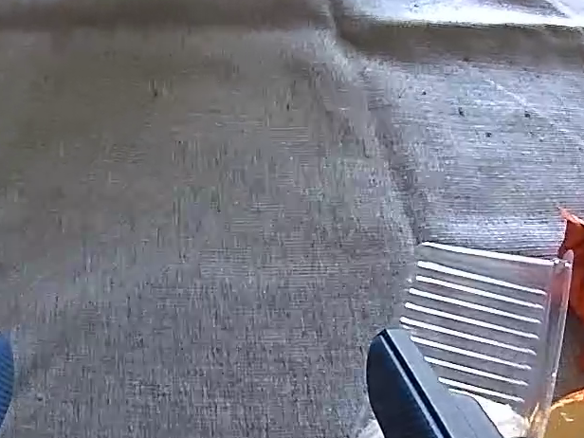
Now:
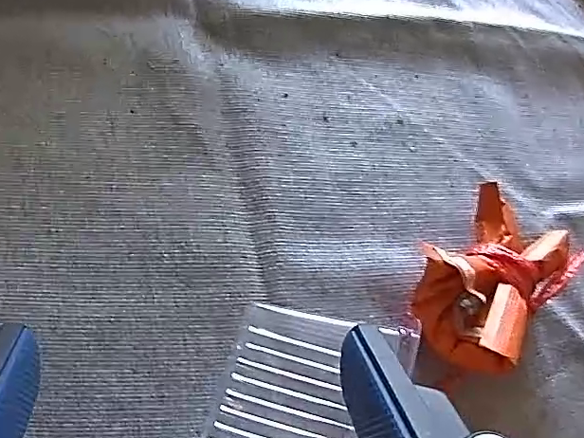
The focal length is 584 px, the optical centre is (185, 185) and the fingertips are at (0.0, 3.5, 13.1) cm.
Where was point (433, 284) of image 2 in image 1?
[574, 248]
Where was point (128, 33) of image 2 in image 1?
[274, 43]
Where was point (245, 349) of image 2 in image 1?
[408, 310]
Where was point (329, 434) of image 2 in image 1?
[494, 388]
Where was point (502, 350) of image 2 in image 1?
out of view
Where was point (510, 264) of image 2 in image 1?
out of view
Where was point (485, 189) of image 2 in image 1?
out of view
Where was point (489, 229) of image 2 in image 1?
out of view
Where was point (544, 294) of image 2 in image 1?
out of view
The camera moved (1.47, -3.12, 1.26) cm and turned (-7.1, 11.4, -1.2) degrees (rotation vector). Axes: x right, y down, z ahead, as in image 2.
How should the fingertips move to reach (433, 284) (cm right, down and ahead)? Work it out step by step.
In image 1: (574, 248)
Lens distortion: large, but it mostly cancels out here
Corrected for the turn = (574, 248) rotated by (7.1, -11.4, 1.2) degrees = (422, 179)
Parallax in y = 179 - 284 = -105 px
Pixels from centre = 179 - 185 = -6 px
Depth = (focal length * move down - pixels from centre * move ahead) / parallax = (584 * (-3.12) - (-6) * 1.26) / (-105) = (-1822.08 - (-7.56)) / (-105) = -1814.52 / (-105) = 17.3 cm
Right of the camera ≈ 7.9 cm
Down from the camera ≈ 3.2 cm
Offset = (right, down, depth) - fingertips = (7.9, 3.2, 17.3) - (0.0, 3.5, 13.1) = (7.9, -0.3, 4.2) cm
Between the fingers? no
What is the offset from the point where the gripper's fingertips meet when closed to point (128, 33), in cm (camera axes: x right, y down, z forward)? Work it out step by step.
In image 1: (274, 43)
Lens distortion: small
Corrected for the turn = (274, 43) rotated by (7.1, -11.4, 1.2) degrees = (162, -34)
Parallax in y = -34 - 33 = -67 px
Pixels from centre = -34 - 185 = -219 px
Depth = (focal length * move down - pixels from centre * move ahead) / parallax = (584 * (-3.12) - (-219) * 1.26) / (-67) = (-1822.08 - (-275.94)) / (-67) = -1546.14 / (-67) = 23.1 cm
Right of the camera ≈ -2.3 cm
Down from the camera ≈ -6.2 cm
Offset = (right, down, depth) - fingertips = (-2.3, -6.2, 23.1) - (0.0, 3.5, 13.1) = (-2.3, -9.7, 10.0) cm
Between the fingers? no
